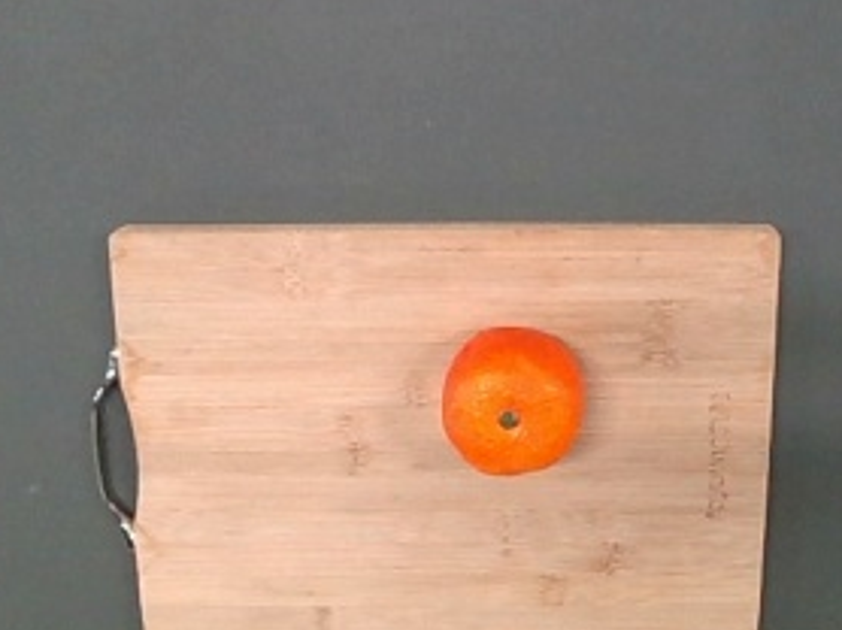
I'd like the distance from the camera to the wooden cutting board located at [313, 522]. Looks like 61.4 centimeters.
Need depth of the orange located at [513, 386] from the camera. 53.4 centimeters or so.
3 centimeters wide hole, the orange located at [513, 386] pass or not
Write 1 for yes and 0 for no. 0
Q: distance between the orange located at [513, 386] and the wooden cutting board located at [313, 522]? 15.3 centimeters or so.
